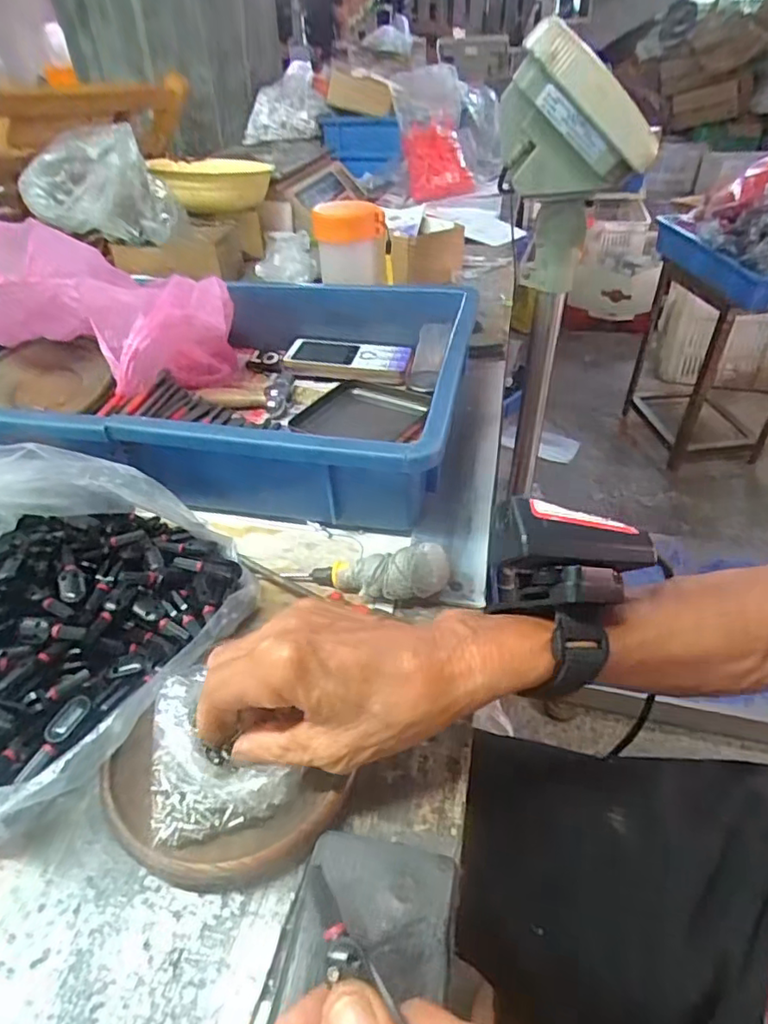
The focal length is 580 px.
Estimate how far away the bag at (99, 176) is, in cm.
73.2
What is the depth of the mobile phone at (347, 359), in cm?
57.5
